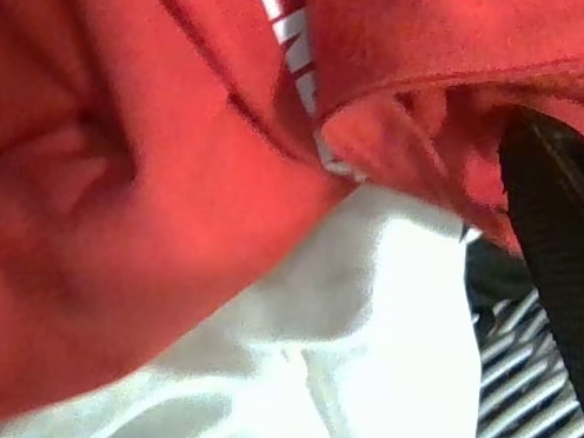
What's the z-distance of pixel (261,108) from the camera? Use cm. approximately 14.0 centimeters
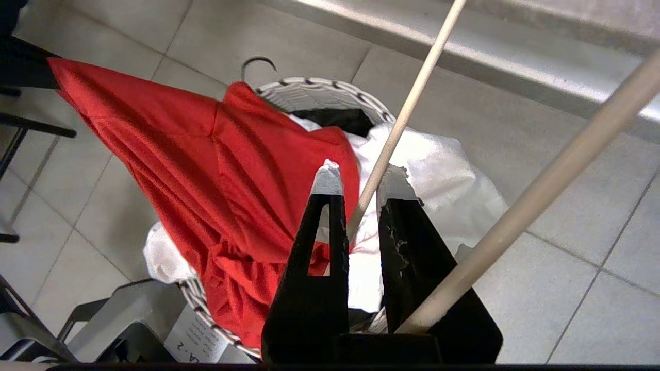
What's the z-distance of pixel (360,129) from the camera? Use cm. approximately 44.9 centimeters
